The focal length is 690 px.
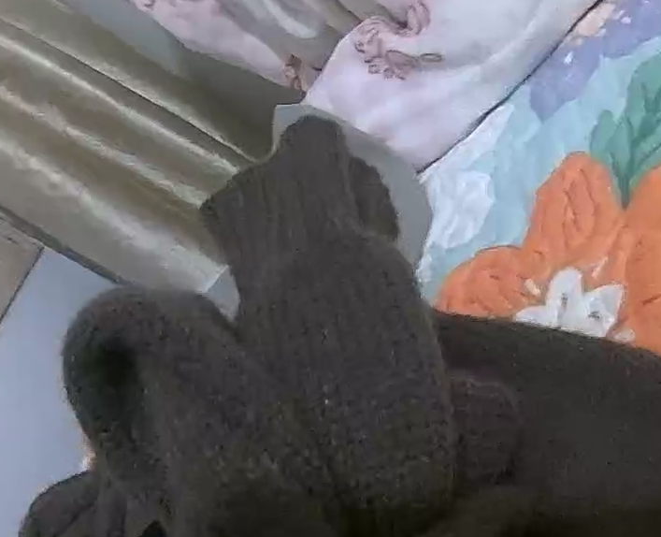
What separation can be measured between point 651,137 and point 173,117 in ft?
2.933

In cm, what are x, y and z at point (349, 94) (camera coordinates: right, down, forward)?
(1.2, -10.8, 42.5)

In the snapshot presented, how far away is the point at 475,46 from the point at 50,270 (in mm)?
911

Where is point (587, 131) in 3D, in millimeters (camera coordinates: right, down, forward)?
(117, -65, 301)

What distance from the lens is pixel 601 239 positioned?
25.5 cm

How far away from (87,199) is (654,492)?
891mm

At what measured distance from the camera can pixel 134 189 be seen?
0.955m

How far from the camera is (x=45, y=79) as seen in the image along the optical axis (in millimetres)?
947

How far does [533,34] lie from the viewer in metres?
0.360

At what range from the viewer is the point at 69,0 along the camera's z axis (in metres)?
1.093

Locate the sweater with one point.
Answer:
[323, 409]

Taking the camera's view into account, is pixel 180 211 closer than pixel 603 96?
No

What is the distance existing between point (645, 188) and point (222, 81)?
0.947 m

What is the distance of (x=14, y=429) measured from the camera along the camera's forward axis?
3.141ft

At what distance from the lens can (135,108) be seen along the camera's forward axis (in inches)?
39.84

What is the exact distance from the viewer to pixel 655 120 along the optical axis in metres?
0.262
